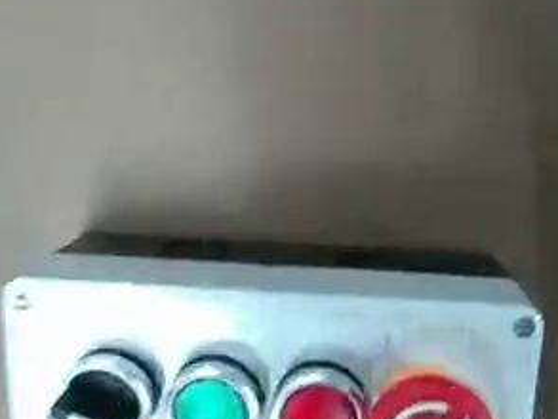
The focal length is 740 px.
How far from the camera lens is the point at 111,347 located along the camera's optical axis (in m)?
0.235

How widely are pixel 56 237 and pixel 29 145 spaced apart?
0.037 metres

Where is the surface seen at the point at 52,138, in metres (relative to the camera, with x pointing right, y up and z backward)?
(-0.086, 0.027, -0.293)

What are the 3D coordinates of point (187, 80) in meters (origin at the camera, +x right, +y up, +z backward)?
(-0.034, 0.048, -0.284)

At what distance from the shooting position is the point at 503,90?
0.274 metres

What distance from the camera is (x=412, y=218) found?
0.286 metres

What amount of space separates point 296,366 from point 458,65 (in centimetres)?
12.8

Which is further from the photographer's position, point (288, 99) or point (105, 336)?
point (288, 99)

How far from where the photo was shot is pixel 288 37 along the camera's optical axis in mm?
278

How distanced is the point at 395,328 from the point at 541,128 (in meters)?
0.106

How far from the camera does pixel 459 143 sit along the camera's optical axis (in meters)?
0.279

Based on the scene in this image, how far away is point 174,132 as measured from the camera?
0.289 metres

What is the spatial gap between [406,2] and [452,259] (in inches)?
3.86

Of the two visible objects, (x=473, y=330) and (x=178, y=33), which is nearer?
(x=473, y=330)

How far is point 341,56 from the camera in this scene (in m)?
0.278

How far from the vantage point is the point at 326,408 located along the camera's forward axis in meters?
0.219

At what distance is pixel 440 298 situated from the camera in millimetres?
227

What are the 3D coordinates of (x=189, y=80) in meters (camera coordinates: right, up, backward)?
(-0.033, 0.048, -0.284)

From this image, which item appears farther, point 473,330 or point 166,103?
point 166,103

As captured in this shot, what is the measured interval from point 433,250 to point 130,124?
0.126 metres

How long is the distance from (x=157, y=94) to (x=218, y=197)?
45mm
